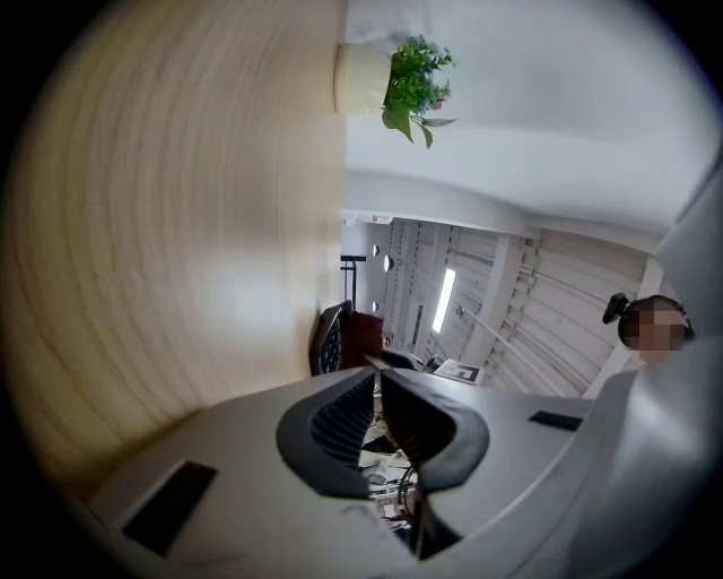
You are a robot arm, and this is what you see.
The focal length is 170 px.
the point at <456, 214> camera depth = 127.6 cm.
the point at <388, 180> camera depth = 111.4 cm.
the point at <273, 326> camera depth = 9.0 cm.
